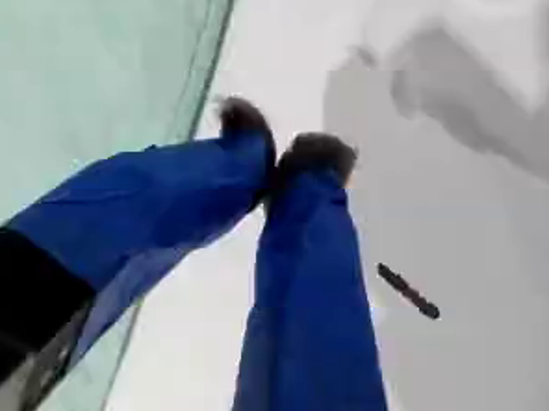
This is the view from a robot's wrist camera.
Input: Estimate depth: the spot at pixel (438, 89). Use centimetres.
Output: 17.3
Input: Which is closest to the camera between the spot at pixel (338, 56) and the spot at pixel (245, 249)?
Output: spot at pixel (338, 56)
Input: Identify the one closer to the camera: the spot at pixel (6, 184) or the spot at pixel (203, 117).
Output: spot at pixel (203, 117)
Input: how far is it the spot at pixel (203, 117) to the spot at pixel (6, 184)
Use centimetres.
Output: 11.8
